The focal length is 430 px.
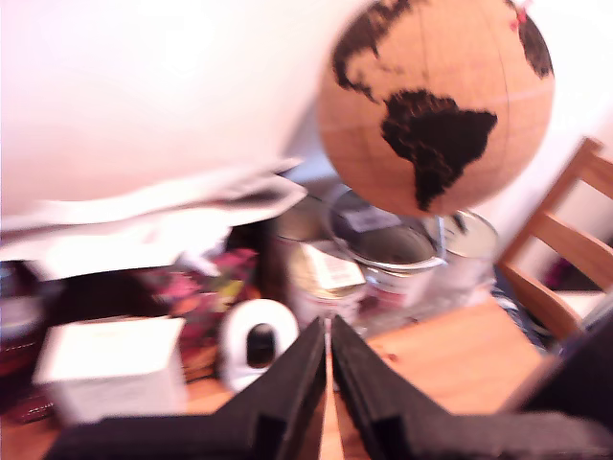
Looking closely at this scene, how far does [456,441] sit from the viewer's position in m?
0.052

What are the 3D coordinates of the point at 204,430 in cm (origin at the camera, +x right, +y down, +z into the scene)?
(-1.3, 2.6, 5.6)

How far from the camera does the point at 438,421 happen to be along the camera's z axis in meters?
0.056

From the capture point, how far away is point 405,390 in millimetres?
87

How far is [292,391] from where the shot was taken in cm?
8.7

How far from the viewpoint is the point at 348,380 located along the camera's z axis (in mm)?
94

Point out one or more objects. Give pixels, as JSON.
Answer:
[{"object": "white box", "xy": [109, 368]}, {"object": "cork globe", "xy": [435, 102]}]

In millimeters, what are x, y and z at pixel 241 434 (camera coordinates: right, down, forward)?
(-9, 26, 55)

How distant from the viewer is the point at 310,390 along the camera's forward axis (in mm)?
95

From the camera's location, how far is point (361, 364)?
0.321 ft

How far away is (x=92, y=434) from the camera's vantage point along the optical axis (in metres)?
0.056
